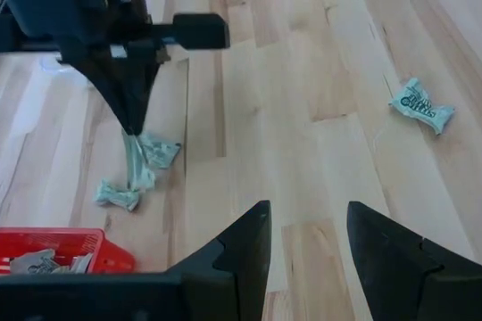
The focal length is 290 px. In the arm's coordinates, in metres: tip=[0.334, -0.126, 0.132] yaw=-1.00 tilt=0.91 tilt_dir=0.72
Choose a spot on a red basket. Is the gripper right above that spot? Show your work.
Red basket: at (73, 242)
Spot straight below the gripper: (329, 273)
Error right in the picture ≈ -0.202 m
Error up in the picture ≈ 0.025 m
Picture right, in the arm's axes = (cos(yaw), sin(yaw)) = (cos(-1.00), sin(-1.00)) = (0.540, -0.841)
Picture up, in the arm's axes = (-sin(yaw), cos(yaw)) = (0.841, 0.540)
Move = error right × picture right + error up × picture up = -0.202 × (0.540, -0.841) + 0.025 × (0.841, 0.540) = (-0.088, 0.183) m
Target = tip + move = (0.334, -0.126) + (-0.088, 0.183) = (0.246, 0.057) m
Distance to move = √((-0.088)² + 0.183²) = 0.203 m
Lined up (within 0.02 m)? 0.203 ≥ 0.02, so no
